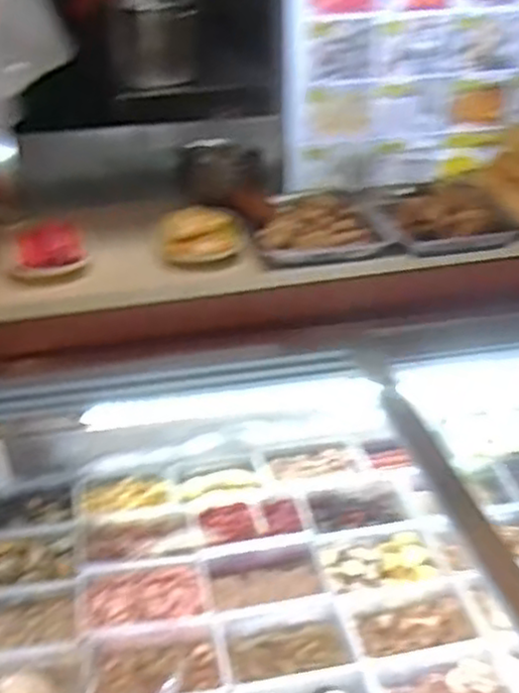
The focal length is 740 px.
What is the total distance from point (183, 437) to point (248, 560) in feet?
0.94

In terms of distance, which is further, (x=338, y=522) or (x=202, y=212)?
(x=202, y=212)

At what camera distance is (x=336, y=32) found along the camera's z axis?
1.45 meters

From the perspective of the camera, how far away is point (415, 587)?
43.80 inches

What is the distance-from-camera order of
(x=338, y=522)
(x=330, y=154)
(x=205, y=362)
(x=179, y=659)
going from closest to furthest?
(x=179, y=659)
(x=338, y=522)
(x=205, y=362)
(x=330, y=154)

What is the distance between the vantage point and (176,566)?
44.01 inches

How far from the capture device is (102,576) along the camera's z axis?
1.11 m

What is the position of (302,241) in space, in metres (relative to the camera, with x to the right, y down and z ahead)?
(0.079, -0.188, 1.379)

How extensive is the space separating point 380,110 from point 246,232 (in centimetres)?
38.9

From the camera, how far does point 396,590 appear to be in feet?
3.63

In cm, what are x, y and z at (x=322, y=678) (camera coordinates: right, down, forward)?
(8.6, 45.1, 96.8)

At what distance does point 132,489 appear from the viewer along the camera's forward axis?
4.327 ft

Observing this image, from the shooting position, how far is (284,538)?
46.32 inches

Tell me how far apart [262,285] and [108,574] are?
0.57 m

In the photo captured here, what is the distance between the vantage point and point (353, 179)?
5.260ft

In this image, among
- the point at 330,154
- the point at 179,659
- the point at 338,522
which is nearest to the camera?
the point at 179,659

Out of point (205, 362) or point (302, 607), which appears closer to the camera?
point (302, 607)

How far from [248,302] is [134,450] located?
33.7 cm

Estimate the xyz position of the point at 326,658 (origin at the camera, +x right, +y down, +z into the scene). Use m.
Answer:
(0.099, 0.461, 1.056)

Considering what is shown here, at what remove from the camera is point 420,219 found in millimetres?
1399

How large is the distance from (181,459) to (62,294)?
360 mm

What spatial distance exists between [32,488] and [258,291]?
0.54 meters

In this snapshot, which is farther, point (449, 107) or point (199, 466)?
point (449, 107)
